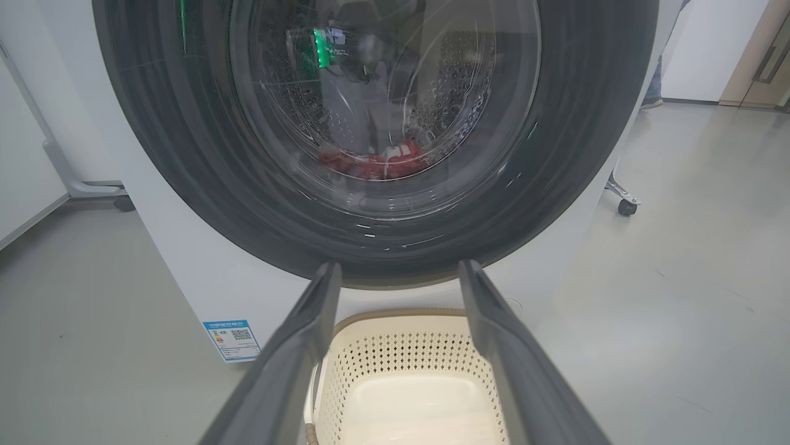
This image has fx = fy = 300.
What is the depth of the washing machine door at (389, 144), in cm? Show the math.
True size ≈ 43.9 cm
Edge pixels: (141, 144), (616, 144)
Size in pixels = 616 − 141 = 475 px
Depth = focal length × true size ÷ size in pixels = 300 × 43.9 ÷ 475 = 27.7 cm
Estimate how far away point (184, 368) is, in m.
0.52
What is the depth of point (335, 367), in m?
0.42
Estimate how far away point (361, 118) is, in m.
0.37
